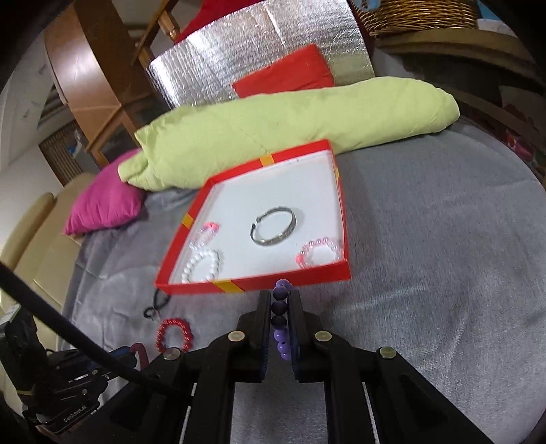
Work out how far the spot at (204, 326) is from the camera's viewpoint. 21.4 centimeters
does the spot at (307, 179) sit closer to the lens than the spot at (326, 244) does No
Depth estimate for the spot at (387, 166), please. 27.6 centimeters
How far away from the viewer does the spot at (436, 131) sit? 27.1 centimeters
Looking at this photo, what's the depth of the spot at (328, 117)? 31.3 centimeters
